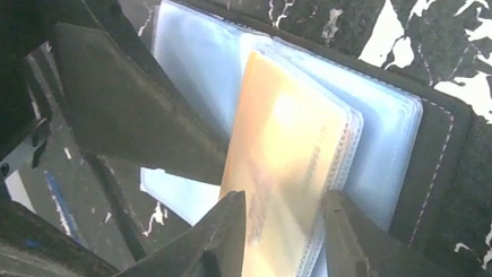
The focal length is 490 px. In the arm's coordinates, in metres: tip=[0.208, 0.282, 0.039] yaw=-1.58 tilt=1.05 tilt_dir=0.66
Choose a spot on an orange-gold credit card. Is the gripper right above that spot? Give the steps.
Orange-gold credit card: at (294, 137)
Where the gripper would land: (309, 194)
Error right in the image: about -0.006 m
Error up in the image: about 0.017 m
Image right, in the arm's axes = (cos(yaw), sin(yaw)) = (cos(-1.58), sin(-1.58)) = (-0.009, -1.000)
Image up, in the arm's axes = (-sin(yaw), cos(yaw)) = (1.000, -0.009)
Move = error right * image right + error up * image up = -0.006 * (-0.009, -1.000) + 0.017 * (1.000, -0.009) = (0.017, 0.006) m
Goal = tip + move = (0.208, 0.282) + (0.017, 0.006) = (0.225, 0.288) m
Length of the move = sqrt(0.017^2 + 0.006^2) = 0.018 m
Lined up (within 0.02 m)? 0.018 < 0.02, so yes
